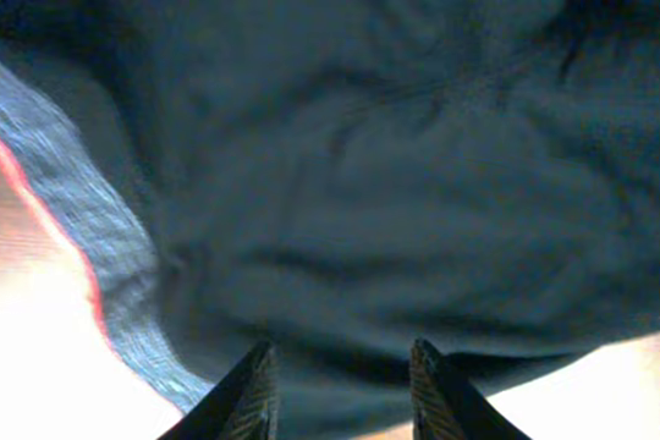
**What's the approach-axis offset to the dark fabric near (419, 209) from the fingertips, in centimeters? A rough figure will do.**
Looks like 12 centimeters.

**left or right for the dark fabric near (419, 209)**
right

